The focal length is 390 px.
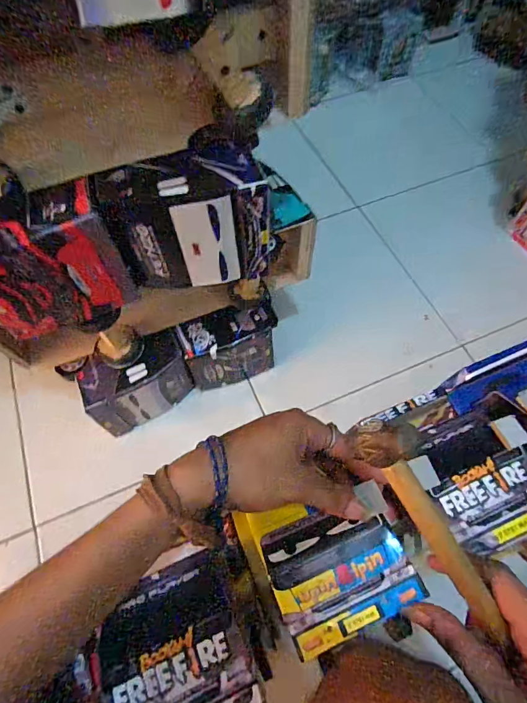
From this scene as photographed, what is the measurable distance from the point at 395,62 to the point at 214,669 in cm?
135.1

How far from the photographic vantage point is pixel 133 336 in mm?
576

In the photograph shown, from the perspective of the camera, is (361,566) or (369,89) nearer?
(361,566)

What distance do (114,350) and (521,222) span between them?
85.7 centimetres

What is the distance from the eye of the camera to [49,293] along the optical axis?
1.329 feet

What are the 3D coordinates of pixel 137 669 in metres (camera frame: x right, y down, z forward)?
(-0.084, 0.213, 0.262)

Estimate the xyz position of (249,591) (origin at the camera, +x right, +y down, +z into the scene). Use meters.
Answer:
(-0.010, 0.175, 0.284)

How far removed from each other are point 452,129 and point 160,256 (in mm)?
1130

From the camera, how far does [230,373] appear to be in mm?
660

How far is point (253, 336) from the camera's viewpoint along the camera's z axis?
0.617 m

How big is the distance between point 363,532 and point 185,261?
12.56 inches

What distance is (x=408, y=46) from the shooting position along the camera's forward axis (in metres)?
1.042

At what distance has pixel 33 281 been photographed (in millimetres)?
385

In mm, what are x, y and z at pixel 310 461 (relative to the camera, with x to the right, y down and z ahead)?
(34, 80, 284)

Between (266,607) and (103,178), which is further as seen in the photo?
(103,178)

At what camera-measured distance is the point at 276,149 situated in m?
0.952

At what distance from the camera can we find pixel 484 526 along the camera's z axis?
292 mm

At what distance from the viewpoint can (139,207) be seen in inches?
14.74

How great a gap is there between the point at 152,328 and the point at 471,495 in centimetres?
45.8

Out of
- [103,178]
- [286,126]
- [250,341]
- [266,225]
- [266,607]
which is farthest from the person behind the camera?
[286,126]

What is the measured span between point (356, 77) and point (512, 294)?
28.70 inches

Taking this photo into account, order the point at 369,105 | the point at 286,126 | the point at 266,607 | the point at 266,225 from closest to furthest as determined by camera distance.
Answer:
1. the point at 266,607
2. the point at 266,225
3. the point at 286,126
4. the point at 369,105

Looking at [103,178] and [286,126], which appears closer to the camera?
[103,178]
